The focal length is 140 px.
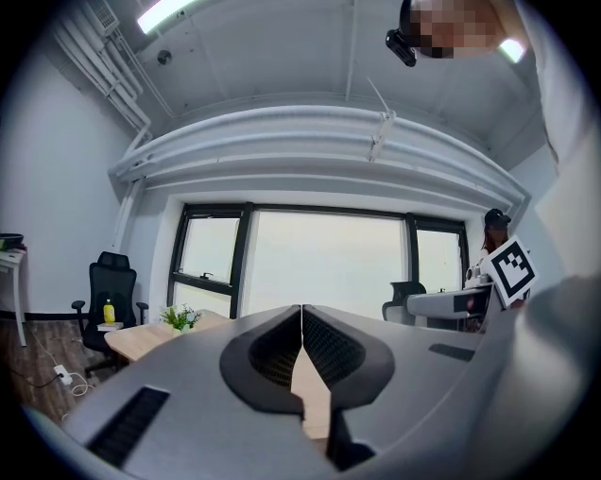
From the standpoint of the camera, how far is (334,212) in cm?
135.8

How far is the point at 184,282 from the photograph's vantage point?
1301 millimetres

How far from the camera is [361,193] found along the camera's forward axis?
106.9 centimetres

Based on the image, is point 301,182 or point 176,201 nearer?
point 301,182

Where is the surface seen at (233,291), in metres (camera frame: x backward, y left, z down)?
(-1.216, 0.618, 0.480)

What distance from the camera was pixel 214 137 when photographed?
81.8 cm

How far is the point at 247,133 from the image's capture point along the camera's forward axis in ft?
2.665

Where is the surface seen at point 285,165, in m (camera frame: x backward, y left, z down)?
(-1.146, 0.127, -0.643)

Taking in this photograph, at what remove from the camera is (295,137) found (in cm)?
83.4

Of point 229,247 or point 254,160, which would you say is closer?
point 254,160

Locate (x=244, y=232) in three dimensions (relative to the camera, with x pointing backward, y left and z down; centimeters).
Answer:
(-133.1, 54.6, -6.8)

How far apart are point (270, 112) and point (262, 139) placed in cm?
22.3

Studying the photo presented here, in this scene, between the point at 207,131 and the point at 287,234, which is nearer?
the point at 207,131

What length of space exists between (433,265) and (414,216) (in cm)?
55.4

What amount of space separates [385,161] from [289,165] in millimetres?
778

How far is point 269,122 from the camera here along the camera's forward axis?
0.703 meters

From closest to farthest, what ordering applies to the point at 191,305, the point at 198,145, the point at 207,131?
the point at 207,131, the point at 198,145, the point at 191,305

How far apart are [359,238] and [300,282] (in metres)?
0.706

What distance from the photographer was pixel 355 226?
4.482 ft

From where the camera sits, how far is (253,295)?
1302 millimetres

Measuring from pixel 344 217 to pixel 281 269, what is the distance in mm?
810

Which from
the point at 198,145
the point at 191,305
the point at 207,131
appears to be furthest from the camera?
the point at 191,305

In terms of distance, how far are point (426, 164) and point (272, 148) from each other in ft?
3.948
